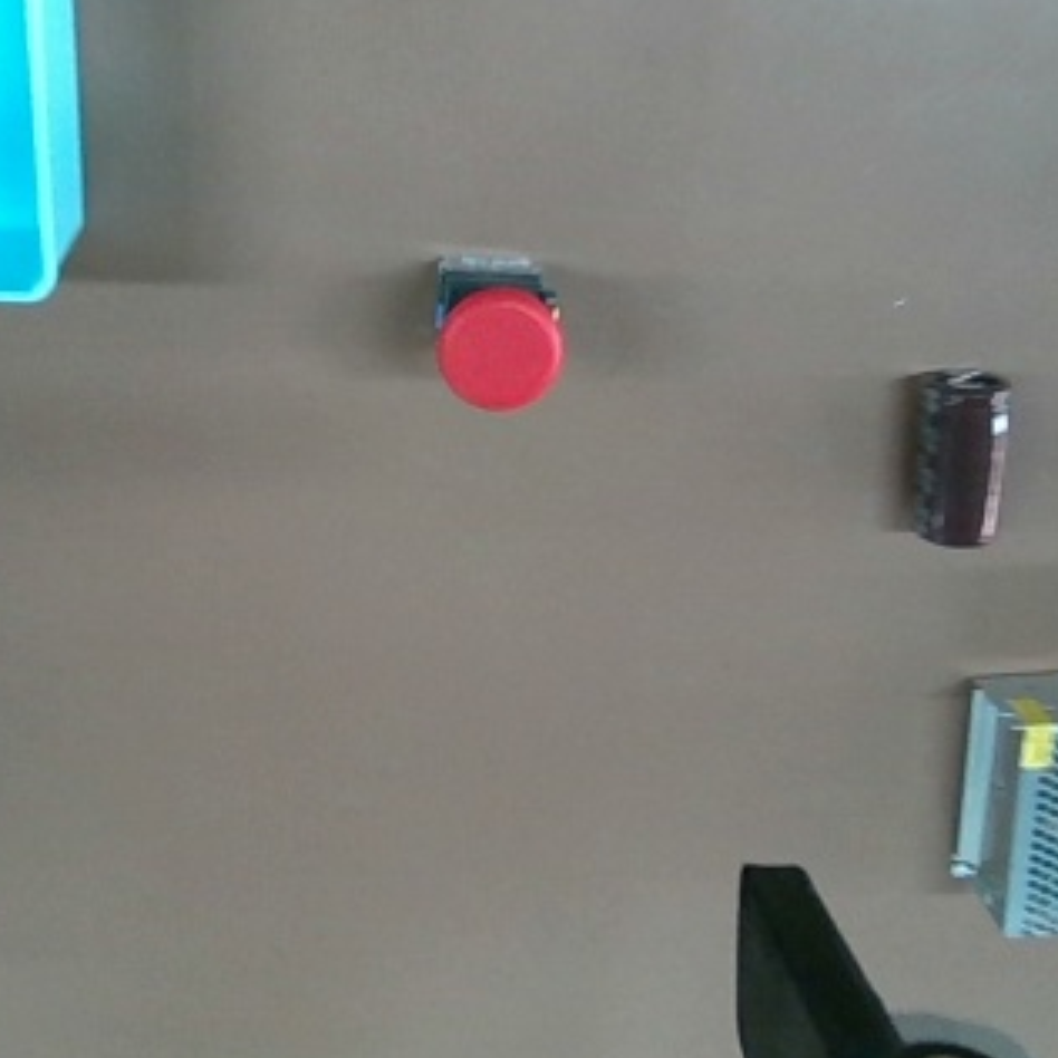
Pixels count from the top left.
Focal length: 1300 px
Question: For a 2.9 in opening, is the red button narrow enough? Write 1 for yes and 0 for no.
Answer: 1

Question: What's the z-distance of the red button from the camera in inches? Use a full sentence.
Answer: Seen from the camera, the red button lies at a depth of 16.3 in.

